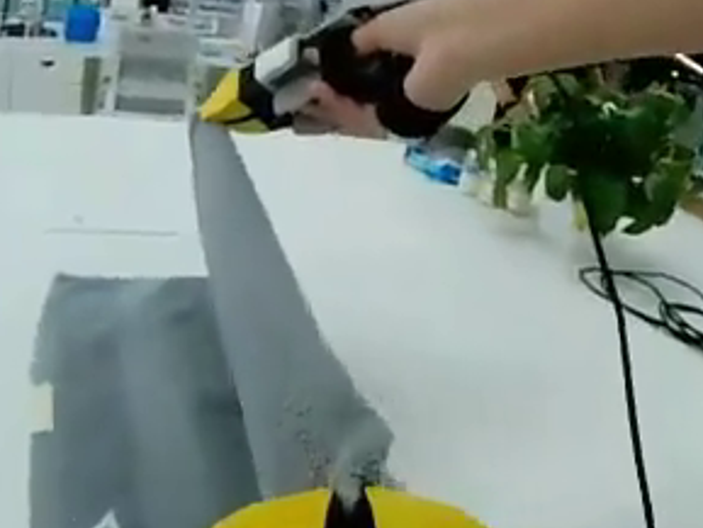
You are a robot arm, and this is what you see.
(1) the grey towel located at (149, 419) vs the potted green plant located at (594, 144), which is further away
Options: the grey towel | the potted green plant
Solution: the potted green plant
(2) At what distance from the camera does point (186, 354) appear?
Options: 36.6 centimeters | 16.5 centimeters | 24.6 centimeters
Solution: 36.6 centimeters
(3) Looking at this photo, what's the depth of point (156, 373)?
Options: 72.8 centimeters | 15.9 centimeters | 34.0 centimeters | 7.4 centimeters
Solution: 34.0 centimeters
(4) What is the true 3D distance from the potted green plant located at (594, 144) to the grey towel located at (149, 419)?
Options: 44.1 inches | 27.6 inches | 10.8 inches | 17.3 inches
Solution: 27.6 inches
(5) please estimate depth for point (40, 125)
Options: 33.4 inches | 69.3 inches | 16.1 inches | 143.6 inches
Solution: 33.4 inches
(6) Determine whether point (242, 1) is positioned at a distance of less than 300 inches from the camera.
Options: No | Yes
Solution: Yes
